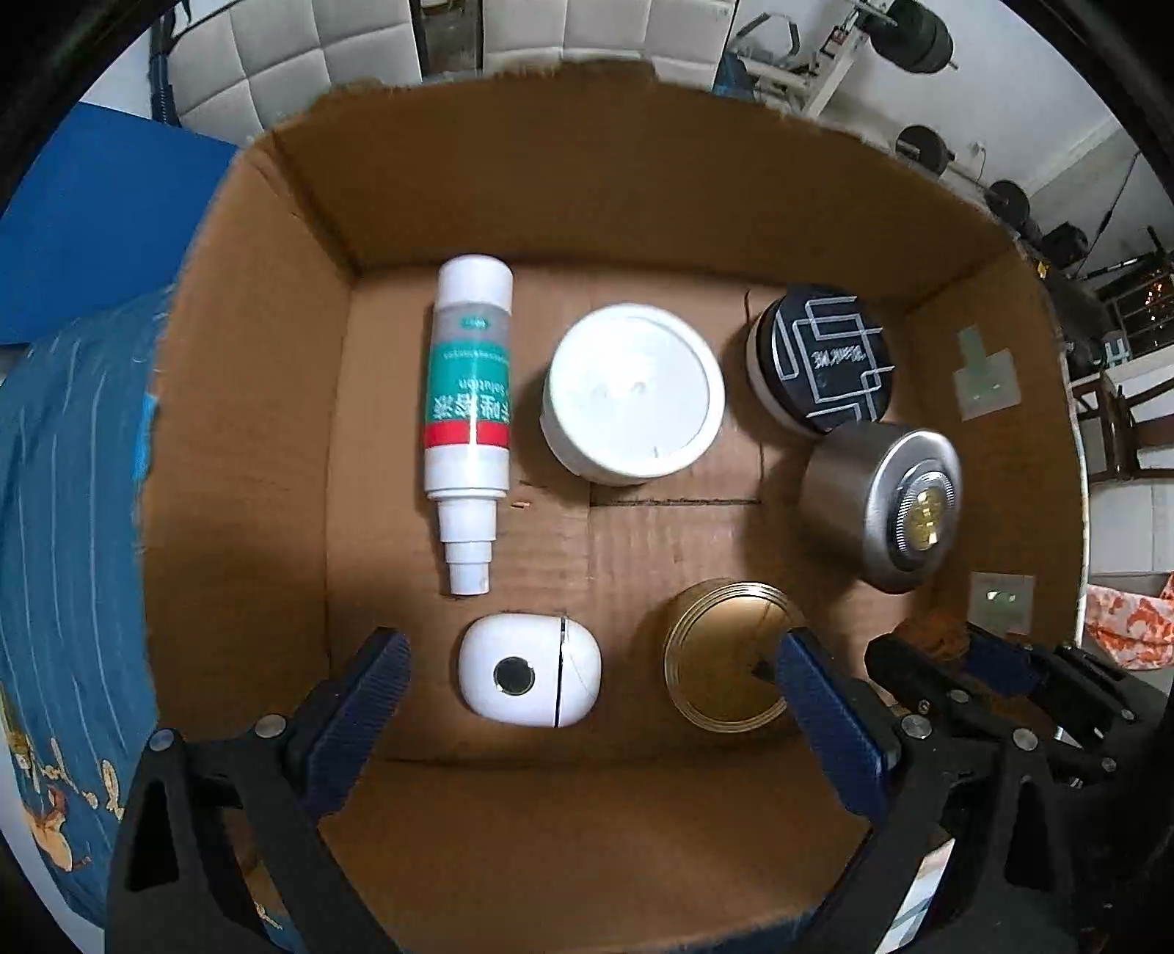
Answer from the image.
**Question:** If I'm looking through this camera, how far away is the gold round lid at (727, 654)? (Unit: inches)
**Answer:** About 6 in

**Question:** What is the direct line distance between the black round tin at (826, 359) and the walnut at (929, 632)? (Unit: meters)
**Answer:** About 0.12 m

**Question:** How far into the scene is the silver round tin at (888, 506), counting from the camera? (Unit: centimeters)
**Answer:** About 14 cm

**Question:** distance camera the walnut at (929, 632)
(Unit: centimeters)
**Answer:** About 14 cm

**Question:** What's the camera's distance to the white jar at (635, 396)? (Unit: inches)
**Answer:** About 6 in

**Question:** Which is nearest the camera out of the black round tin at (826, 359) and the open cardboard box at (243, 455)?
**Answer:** The open cardboard box

